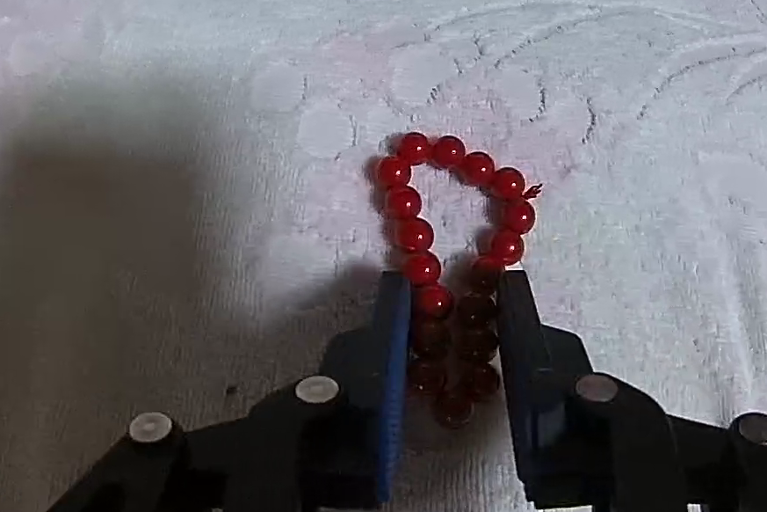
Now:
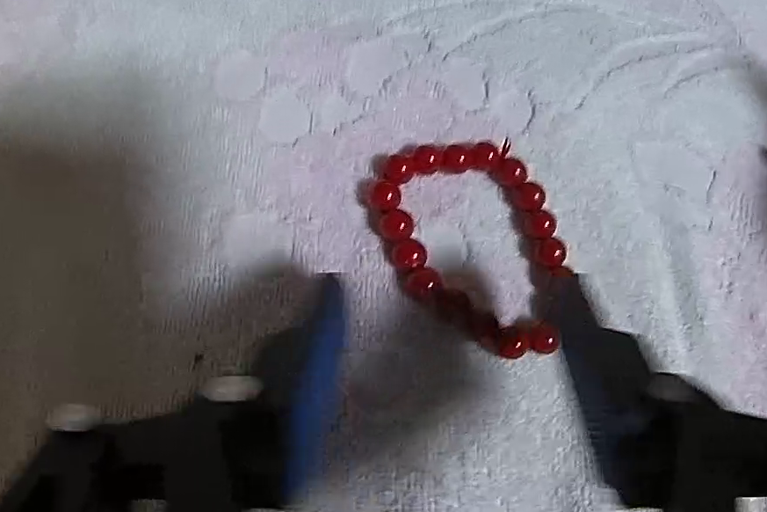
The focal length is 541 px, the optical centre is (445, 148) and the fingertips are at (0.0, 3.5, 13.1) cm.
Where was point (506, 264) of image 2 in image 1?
[565, 287]
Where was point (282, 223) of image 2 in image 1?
[323, 245]
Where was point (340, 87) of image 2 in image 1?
[386, 97]
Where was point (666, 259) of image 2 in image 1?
[732, 277]
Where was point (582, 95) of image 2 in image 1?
[644, 103]
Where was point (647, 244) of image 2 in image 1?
[713, 262]
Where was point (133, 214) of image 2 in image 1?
[167, 228]
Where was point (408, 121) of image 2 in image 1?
[460, 133]
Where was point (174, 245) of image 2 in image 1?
[208, 265]
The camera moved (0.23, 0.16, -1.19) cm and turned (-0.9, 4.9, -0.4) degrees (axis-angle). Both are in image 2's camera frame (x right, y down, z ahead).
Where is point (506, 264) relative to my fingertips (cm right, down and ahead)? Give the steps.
In image 1: (565, 287)
Lens distortion: too large to triangulate
Depth ≈ 14.9 cm
Right of the camera = (x - centre x) * depth / focal length = (506 - 445) * 14.9 / 541 = 1.7 cm
Down from the camera = (y - centre y) * depth / focal length = (264 - 148) * 14.9 / 541 = 3.2 cm
From the fingertips = (right, down, depth) - fingertips = (1.7, 3.2, 14.9) - (0.0, 3.5, 13.1) = (1.7, -0.3, 1.8) cm
Between the fingers? no
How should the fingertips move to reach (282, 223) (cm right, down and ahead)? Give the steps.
In image 1: (323, 245)
Lens distortion: small
With the camera's turn undone = (323, 245) rotated by (0.9, -4.9, 0.4) degrees = (273, 237)
Parallax in y = 237 - 223 = 14 px
Pixels from centre = 237 - 148 = 89 px
Depth = (focal length * move down - pixels from centre * move ahead) / parallax = (541 * 0.16 - 89 * (-1.19)) / 14 = (86.56 - (-105.91)) / 14 = 192.47 / 14 = 13.7 cm
Right of the camera ≈ -4.3 cm
Down from the camera ≈ 2.0 cm
From the fingertips = (right, down, depth) - fingertips = (-4.3, 2.0, 13.7) - (0.0, 3.5, 13.1) = (-4.3, -1.5, 0.6) cm
Between the fingers? maybe
